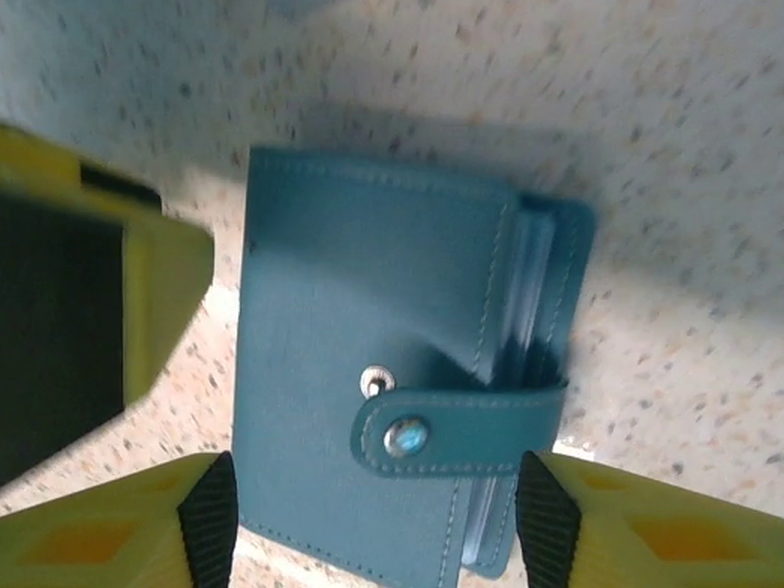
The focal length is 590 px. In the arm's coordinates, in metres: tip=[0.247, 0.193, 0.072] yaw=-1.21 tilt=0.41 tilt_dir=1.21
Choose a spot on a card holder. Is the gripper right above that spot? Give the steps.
Card holder: at (366, 333)
Spot straight below the gripper: (426, 397)
Offset right in the image: about -0.017 m
Offset up in the image: about 0.009 m
Image right, in the arm's axes = (cos(yaw), sin(yaw)) = (cos(-1.21), sin(-1.21)) = (0.353, -0.936)
Image up, in the arm's axes = (-sin(yaw), cos(yaw)) = (0.936, 0.353)
Move = offset right * image right + offset up * image up = -0.017 * (0.353, -0.936) + 0.009 * (0.936, 0.353) = (0.002, 0.019) m
Goal = tip + move = (0.247, 0.193) + (0.002, 0.019) = (0.249, 0.212) m
Distance to move = sqrt(0.002^2 + 0.019^2) = 0.019 m
Lined up (within 0.02 m)? 0.019 < 0.02, so yes
